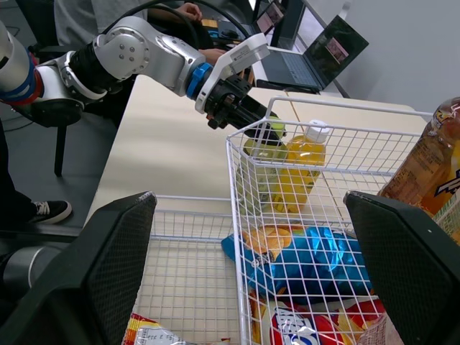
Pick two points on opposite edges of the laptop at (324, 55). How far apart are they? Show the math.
True size ≈ 34.4 cm
Edges: (272, 83), (361, 36)
Size in pixels = sqrt((361 - 272)^2 + (83 - 36)^2) = 101 px
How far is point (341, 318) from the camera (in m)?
0.260
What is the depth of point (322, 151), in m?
0.364
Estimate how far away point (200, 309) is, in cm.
31.2
